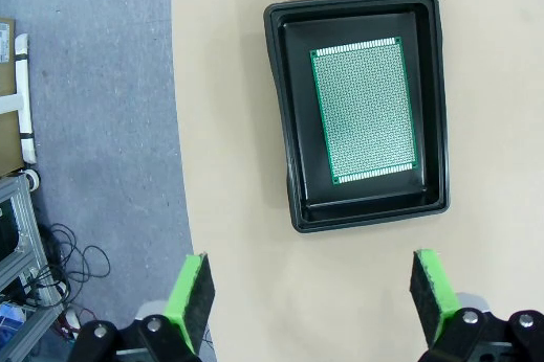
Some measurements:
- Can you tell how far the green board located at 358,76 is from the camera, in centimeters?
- Around 31.9 cm.
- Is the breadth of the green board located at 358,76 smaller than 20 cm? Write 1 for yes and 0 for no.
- 1
